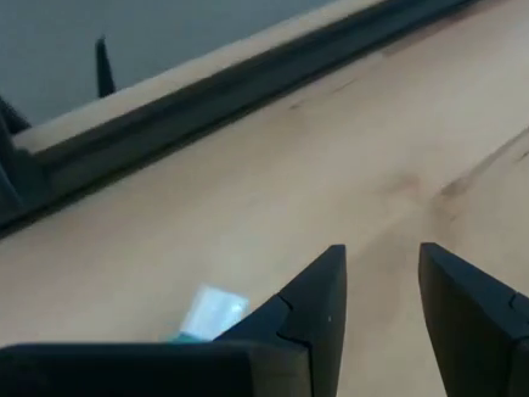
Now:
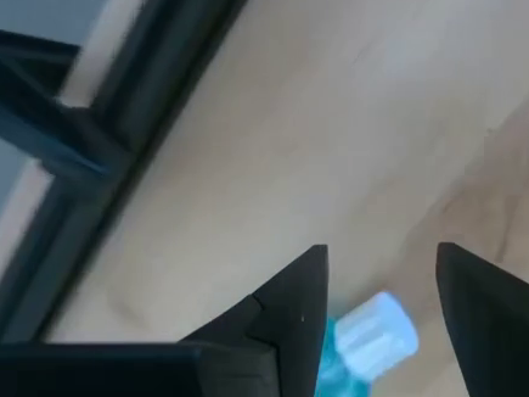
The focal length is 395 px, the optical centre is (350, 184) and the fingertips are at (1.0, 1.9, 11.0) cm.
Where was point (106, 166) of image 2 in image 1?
[23, 198]
